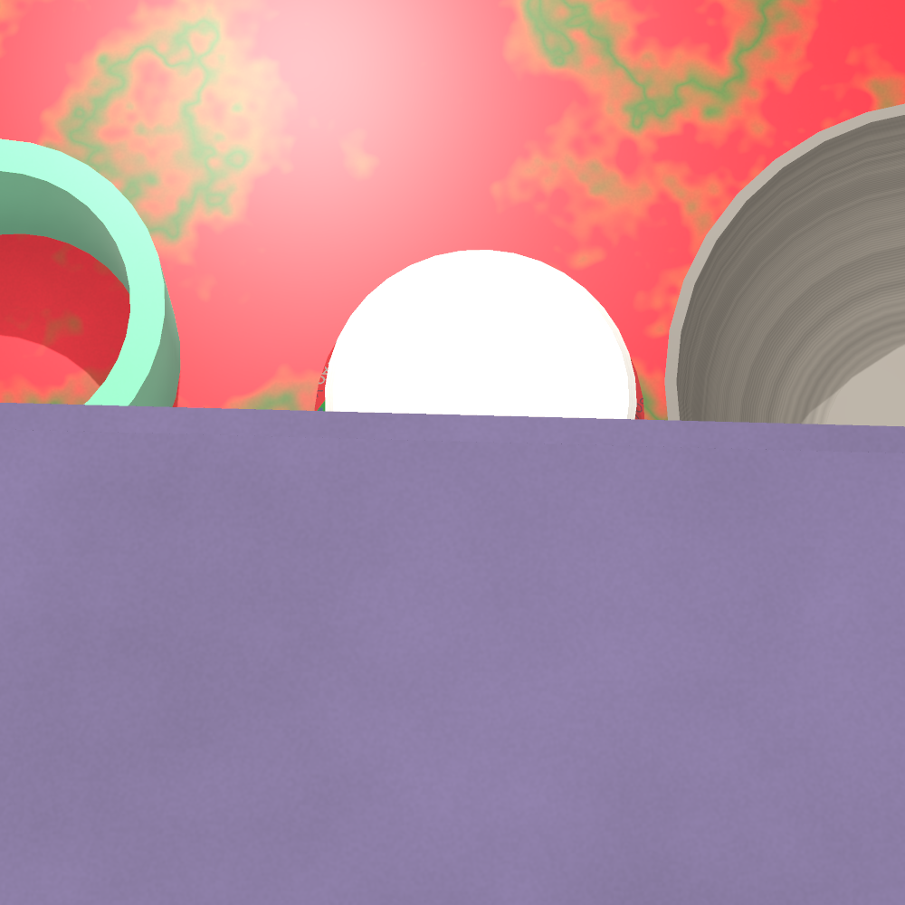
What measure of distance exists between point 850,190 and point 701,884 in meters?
0.404

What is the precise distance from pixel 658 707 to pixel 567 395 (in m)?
0.288

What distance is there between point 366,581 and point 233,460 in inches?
1.03

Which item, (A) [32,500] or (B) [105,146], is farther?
(B) [105,146]

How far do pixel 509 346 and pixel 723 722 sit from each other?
0.295 m

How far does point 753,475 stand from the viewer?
0.403 meters

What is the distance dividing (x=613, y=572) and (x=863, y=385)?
393 millimetres

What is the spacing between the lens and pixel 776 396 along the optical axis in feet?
2.540

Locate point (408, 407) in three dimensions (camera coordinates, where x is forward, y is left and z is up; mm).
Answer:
(677, 11, 11)

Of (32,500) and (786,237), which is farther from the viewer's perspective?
(786,237)

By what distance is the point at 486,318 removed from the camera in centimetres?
68.3

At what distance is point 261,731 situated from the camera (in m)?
0.393

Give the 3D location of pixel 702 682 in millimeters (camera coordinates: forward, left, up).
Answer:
(395, -35, -32)

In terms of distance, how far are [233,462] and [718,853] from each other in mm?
88

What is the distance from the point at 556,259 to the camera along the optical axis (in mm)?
794

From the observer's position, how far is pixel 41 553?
0.400 metres

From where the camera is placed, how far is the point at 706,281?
0.739 m

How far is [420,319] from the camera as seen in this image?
0.683 m

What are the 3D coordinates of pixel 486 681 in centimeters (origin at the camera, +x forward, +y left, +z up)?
(39.5, -0.5, -3.2)

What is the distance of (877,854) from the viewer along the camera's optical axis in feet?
1.275
